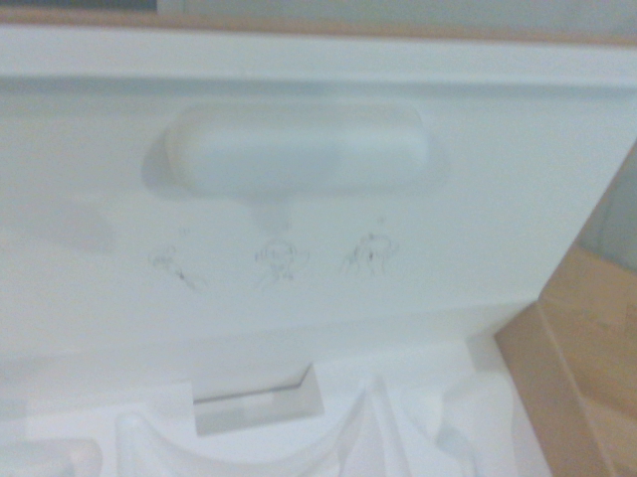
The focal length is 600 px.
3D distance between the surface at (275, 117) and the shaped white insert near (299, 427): 28.4 centimeters
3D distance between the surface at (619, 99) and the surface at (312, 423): 31.3 centimeters
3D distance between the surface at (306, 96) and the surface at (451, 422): 33.2 centimeters
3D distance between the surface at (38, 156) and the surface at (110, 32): 7.3 centimeters
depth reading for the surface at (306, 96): 27.6 centimeters
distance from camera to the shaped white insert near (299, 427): 47.3 centimeters
